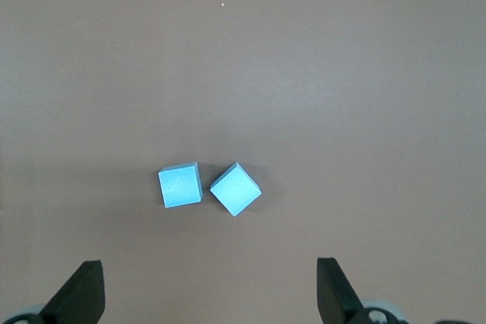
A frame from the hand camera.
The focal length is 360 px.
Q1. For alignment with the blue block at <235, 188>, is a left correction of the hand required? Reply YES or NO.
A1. NO

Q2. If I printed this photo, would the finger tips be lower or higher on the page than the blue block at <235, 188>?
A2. lower

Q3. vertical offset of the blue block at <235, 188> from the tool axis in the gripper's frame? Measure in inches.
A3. 3.2 inches down

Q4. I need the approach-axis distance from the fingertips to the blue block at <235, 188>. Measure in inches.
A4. approx. 16.9 inches

